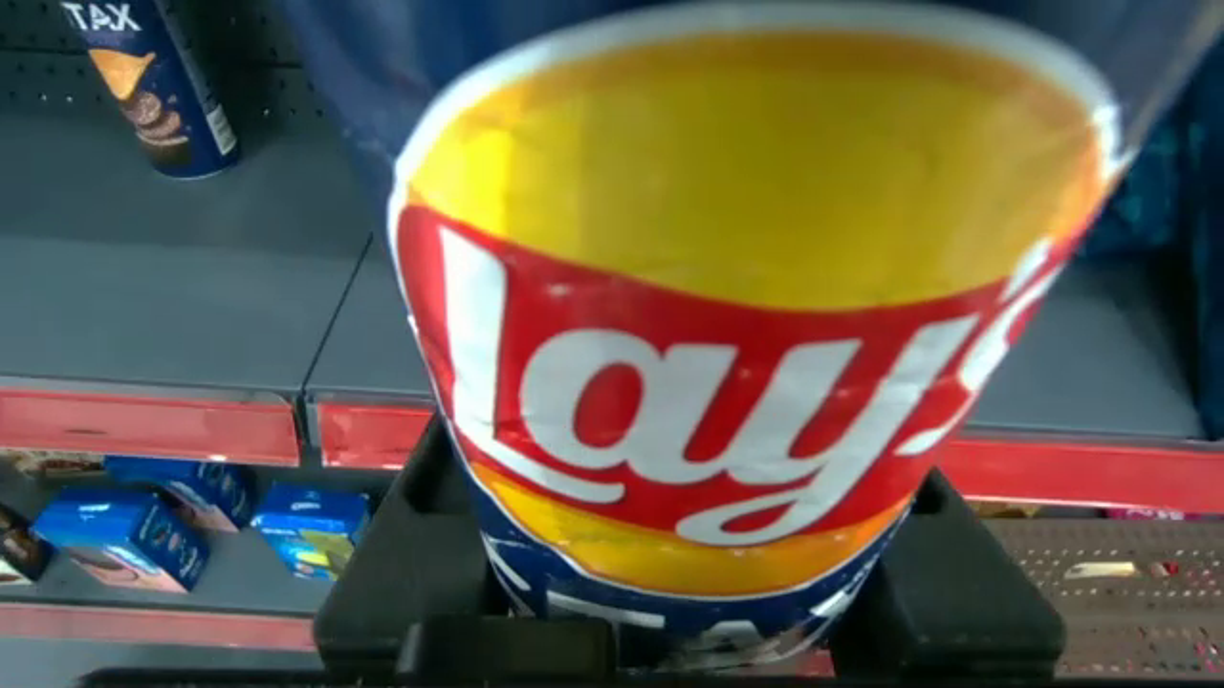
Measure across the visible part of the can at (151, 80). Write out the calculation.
Real span ≈ 6.7 cm
Opposite edges: (116, 100), (194, 56)
Apparent span = √((194 - 116)² + (100 - 56)²) = 90 px
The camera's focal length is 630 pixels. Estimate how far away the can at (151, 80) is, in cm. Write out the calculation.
Depth = focal length × real span / apparent span = 630 × 6.7 / 90 = 46.9 cm
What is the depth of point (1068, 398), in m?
0.39
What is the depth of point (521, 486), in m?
0.06
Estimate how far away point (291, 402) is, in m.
0.37
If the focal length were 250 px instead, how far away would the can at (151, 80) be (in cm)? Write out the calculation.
Depth = focal length × real span / apparent span = 250 × 6.7 / 90 = 18.6 cm
